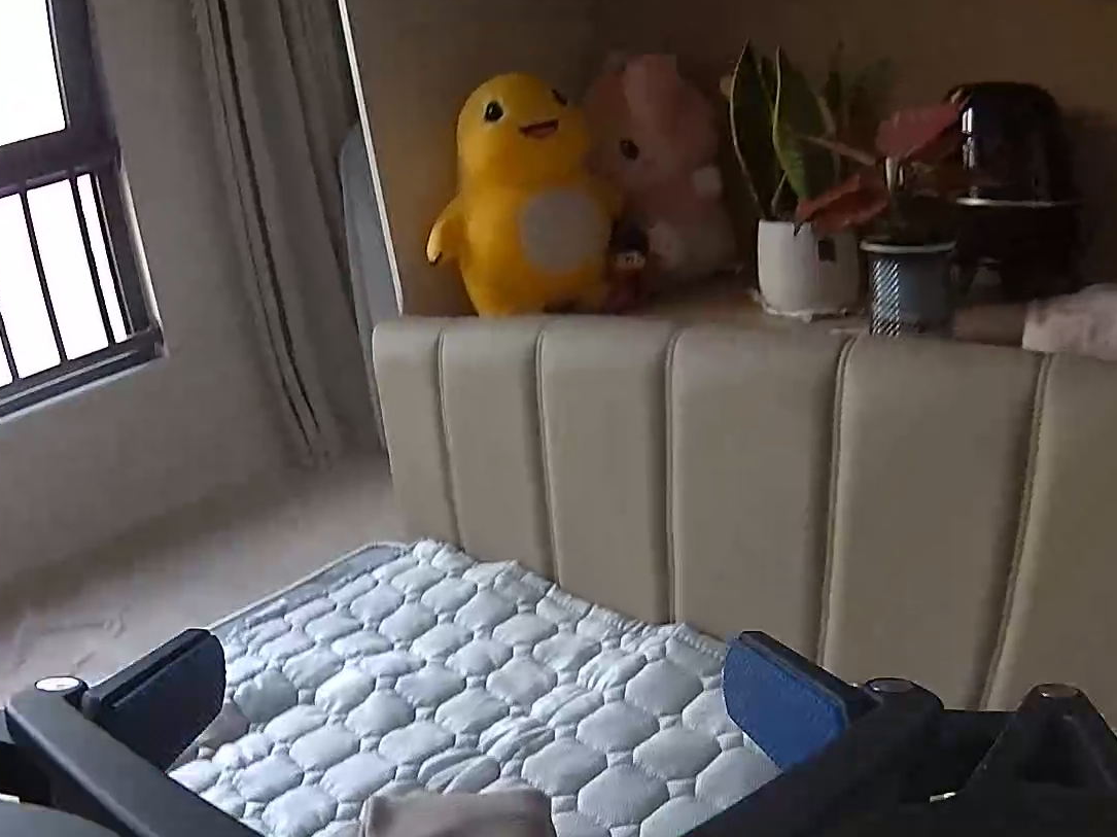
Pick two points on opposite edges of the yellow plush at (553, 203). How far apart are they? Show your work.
Physical span ~ 25.7 cm
Edges: (458, 187), (618, 214)
Span in the image = sqrt((618 - 458)**2 + (214 - 187)**2) = 162 px
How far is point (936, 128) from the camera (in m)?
0.593
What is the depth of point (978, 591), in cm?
56.1
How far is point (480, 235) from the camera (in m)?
1.131
